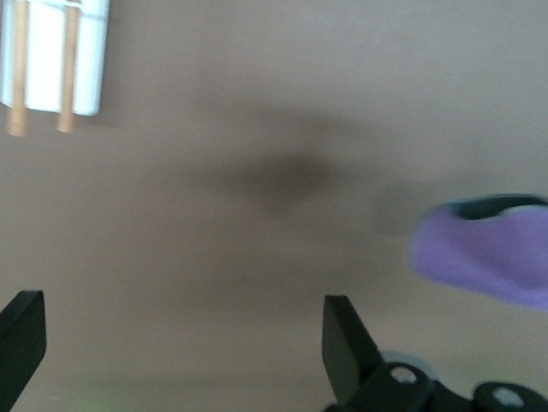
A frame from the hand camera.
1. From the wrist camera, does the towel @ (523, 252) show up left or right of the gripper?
right
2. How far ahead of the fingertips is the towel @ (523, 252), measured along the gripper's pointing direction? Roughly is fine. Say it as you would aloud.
nineteen centimetres
